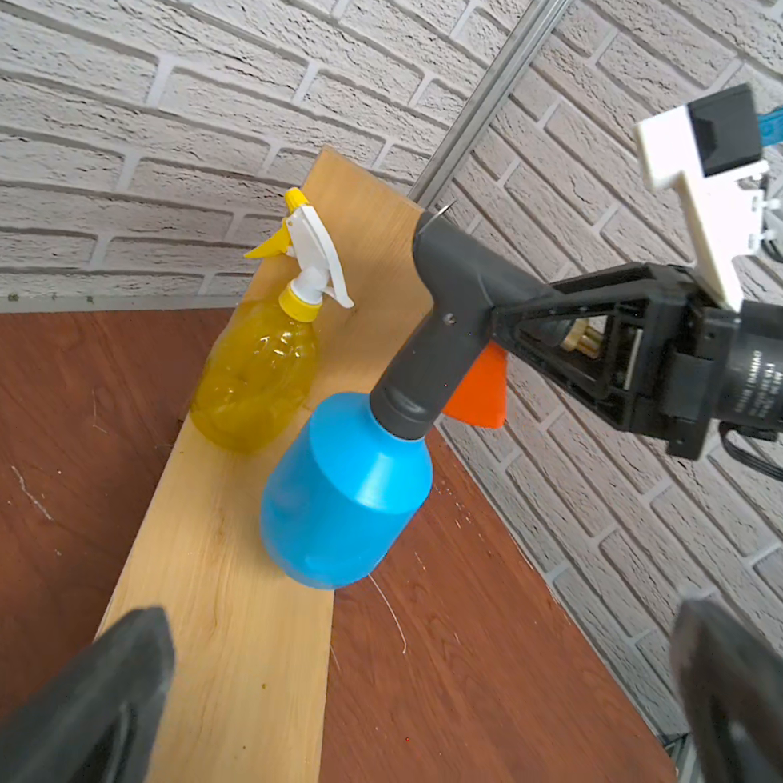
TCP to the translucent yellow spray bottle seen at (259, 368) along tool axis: 30cm
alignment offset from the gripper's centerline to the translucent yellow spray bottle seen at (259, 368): 13cm left / 14cm down
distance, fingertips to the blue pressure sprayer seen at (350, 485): 24cm
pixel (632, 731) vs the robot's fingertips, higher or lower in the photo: lower
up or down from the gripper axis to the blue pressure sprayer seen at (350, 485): down
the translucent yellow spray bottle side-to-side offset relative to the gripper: 13cm left
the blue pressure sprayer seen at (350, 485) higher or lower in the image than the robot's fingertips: higher
